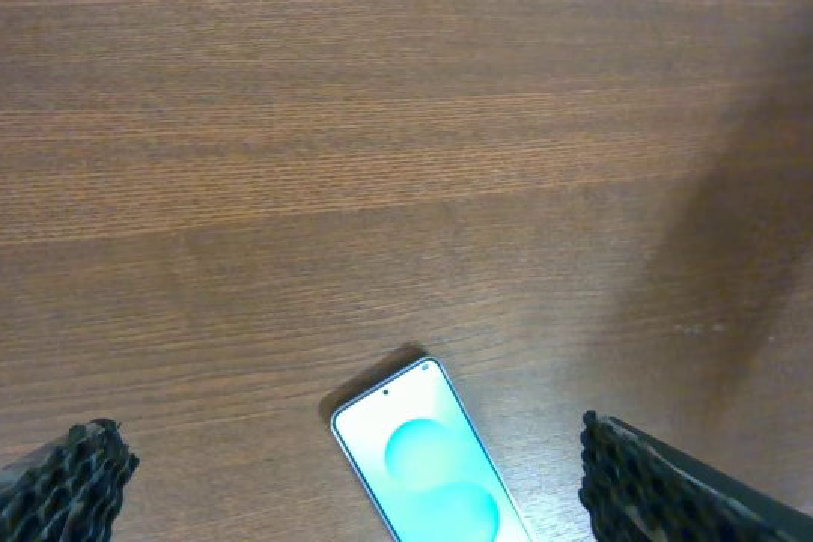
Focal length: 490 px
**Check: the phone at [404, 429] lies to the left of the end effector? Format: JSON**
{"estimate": false}

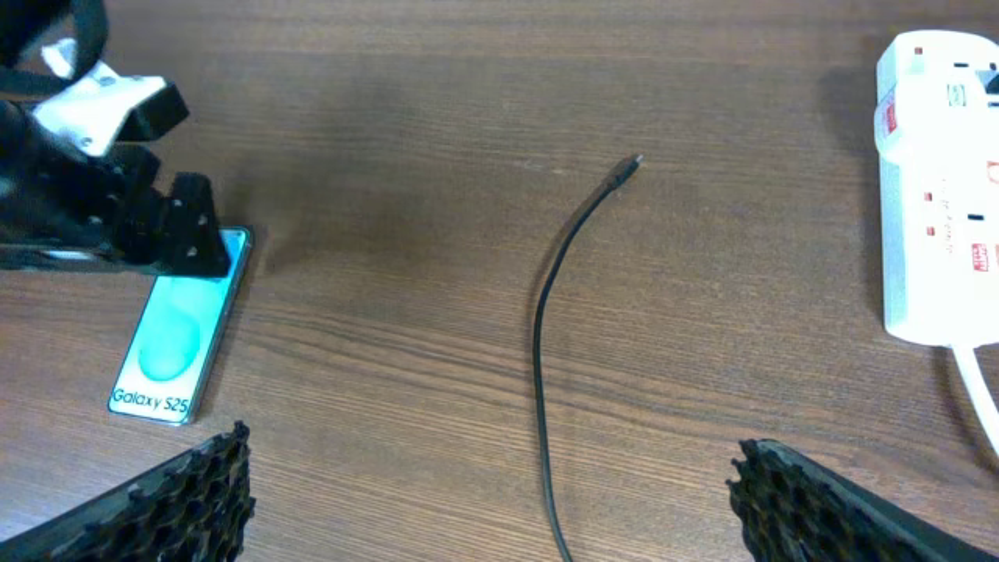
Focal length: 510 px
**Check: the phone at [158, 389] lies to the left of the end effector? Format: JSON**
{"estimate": true}

